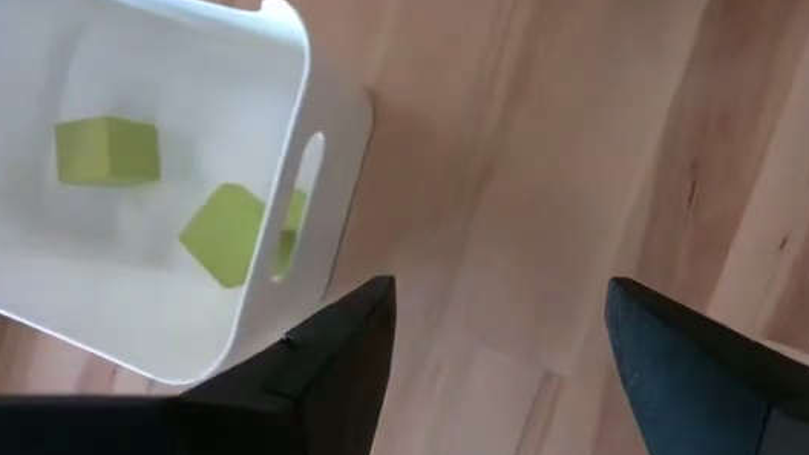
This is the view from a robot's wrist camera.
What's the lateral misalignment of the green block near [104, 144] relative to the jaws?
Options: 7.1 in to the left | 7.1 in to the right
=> 7.1 in to the left
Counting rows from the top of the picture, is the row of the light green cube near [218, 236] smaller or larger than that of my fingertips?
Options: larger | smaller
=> smaller
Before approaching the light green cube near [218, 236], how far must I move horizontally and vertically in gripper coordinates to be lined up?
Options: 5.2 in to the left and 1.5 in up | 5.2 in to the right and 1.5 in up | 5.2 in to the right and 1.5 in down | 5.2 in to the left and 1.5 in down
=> 5.2 in to the left and 1.5 in down
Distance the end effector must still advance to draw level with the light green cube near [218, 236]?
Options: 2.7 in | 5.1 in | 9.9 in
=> 5.1 in
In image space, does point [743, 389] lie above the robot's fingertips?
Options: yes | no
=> no
